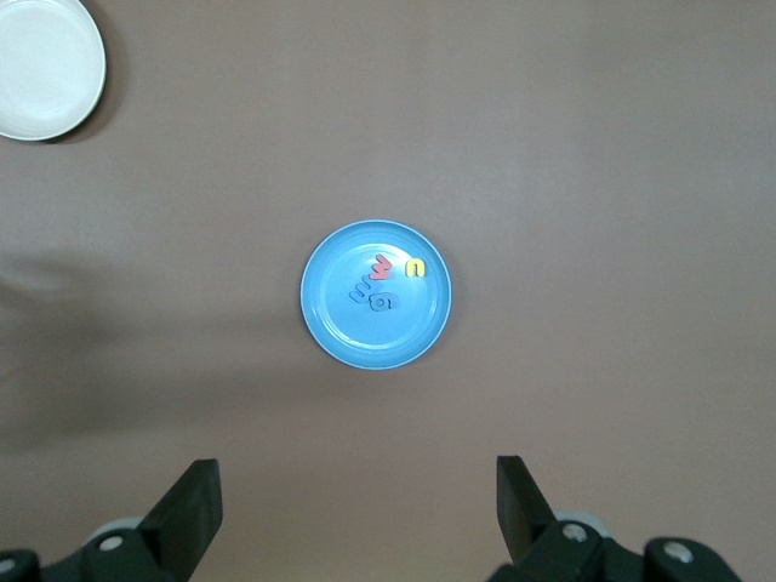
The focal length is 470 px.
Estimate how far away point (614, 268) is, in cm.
64.1
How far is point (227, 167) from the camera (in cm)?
62.0
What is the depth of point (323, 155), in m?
0.621
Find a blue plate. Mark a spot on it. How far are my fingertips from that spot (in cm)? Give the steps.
Where the fingertips would meet: at (359, 463), depth ≈ 16.4 cm
Blue plate: at (376, 279), depth ≈ 63.2 cm
Forward = object depth - fingertip depth = 63.2 - 16.4 = 46.8 cm
Right of the fingertips ≈ -0.8 cm
Down from the fingertips ≈ -7.8 cm
Distance = sqrt(forward^2 + right^2 + down^2) = sqrt(46.8^2 + (-0.8)^2 + (-7.8)^2) = 47.5 cm
